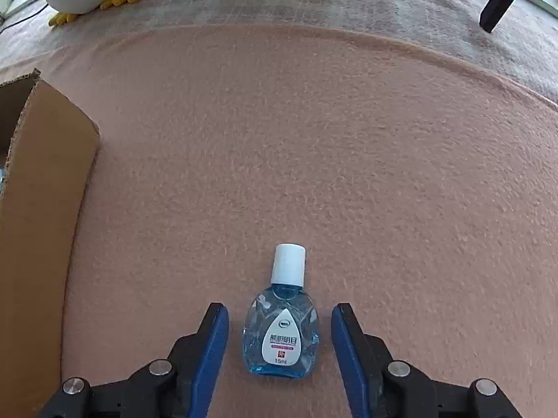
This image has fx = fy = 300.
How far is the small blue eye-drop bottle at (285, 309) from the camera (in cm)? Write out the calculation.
Real size ≈ 2.6 cm
Edge pixels: (251, 306), (316, 313)
Size in the image = √((316 - 251)² + (313 - 306)²) = 65 px
Depth = focal length × real size / size in the image = 300 × 2.6 / 65 = 12.0 cm
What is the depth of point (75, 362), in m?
0.134
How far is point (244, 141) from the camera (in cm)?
14.8
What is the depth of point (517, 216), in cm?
12.5
